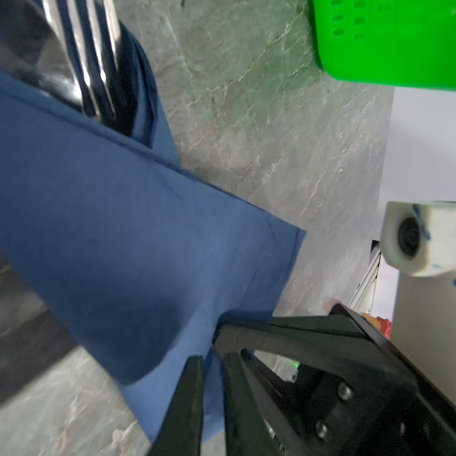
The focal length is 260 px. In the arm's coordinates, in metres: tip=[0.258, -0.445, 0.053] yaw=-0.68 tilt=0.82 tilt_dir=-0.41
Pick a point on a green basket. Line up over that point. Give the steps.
Green basket: pixel (448, 45)
Where the gripper would land: (148, 326)
Error right in the picture ≈ 0.117 m
Error up in the picture ≈ 0.116 m
Picture right, in the arm's axes = (cos(yaw), sin(yaw)) = (cos(-0.68), sin(-0.68)) = (0.778, -0.629)
Picture up, in the arm's axes = (-sin(yaw), cos(yaw)) = (0.629, 0.778)
Move = error right * picture right + error up * picture up = 0.117 * (0.778, -0.629) + 0.116 * (0.629, 0.778) = (0.164, 0.017) m
New position = tip + move = (0.258, -0.445) + (0.164, 0.017) = (0.422, -0.428) m
Length of the move = sqrt(0.164^2 + 0.017^2) = 0.165 m
Lined up already (within 0.02 m)? 0.165 >= 0.02, so no
